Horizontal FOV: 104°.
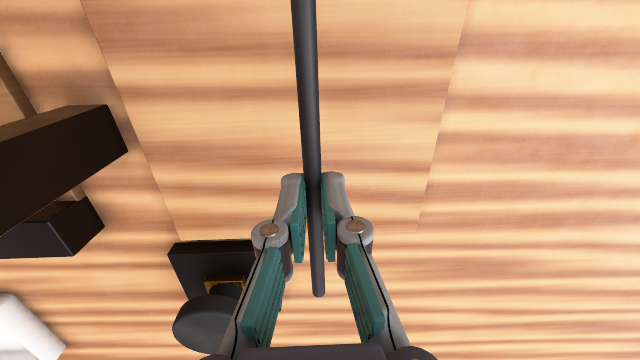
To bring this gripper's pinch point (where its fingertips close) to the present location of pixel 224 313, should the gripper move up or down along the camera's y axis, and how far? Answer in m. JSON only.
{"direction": "down", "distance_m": 0.131}

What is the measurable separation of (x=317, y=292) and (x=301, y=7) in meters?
0.171

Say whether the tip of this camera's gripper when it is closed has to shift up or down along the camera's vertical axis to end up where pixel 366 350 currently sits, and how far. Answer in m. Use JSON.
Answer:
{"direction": "down", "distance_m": 0.024}

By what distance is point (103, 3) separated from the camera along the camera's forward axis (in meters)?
0.192

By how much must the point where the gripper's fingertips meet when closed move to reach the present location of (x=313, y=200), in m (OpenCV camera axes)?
(0.000, -0.002, 0.005)

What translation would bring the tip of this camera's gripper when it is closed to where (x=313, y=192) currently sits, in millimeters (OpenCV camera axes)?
(0, -7, 2)

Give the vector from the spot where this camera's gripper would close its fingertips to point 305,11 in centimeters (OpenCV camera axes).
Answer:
(-0.2, -7.7, -4.1)

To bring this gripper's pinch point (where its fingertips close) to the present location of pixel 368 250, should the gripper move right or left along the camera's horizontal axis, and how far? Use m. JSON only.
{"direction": "right", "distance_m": 0.023}

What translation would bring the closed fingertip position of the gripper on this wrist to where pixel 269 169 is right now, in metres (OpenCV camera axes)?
(-0.051, -0.025, 0.133)

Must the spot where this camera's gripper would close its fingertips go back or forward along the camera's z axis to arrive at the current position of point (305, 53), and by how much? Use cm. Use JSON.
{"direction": "back", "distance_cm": 3.3}

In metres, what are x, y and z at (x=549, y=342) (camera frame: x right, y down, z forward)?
(0.448, 0.317, 0.491)

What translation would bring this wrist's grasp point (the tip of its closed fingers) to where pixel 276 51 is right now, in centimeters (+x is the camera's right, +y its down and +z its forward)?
(-3.3, -12.1, 7.6)

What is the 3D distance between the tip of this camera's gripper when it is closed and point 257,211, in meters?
0.178

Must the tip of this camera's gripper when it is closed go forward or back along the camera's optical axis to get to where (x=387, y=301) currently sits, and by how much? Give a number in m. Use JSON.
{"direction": "back", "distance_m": 0.055}

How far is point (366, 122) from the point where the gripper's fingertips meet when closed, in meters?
0.138

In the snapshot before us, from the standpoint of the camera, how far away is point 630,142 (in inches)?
10.80

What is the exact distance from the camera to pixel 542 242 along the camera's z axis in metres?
0.350

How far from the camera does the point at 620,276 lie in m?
0.392
